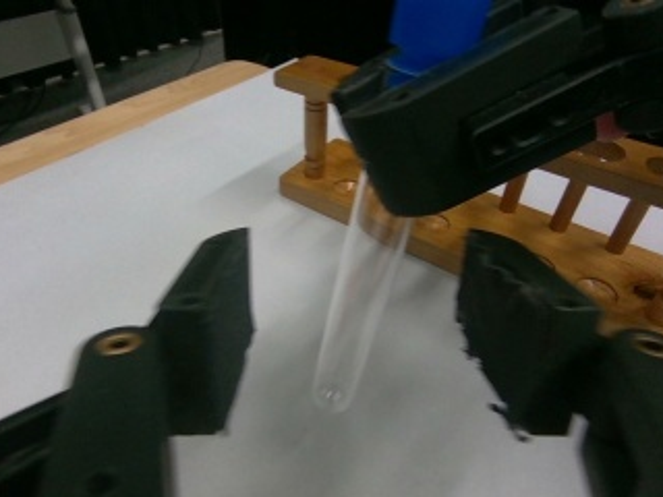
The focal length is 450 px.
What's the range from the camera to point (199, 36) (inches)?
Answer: Roughly 88.9 inches
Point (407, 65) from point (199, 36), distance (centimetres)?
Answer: Roughly 251.3 centimetres
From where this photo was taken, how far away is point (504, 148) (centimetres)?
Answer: Roughly 7.9 centimetres
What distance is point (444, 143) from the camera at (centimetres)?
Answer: Roughly 7.9 centimetres
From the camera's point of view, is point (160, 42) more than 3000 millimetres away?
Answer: Nope
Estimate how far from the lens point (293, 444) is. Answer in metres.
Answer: Roughly 0.182 metres
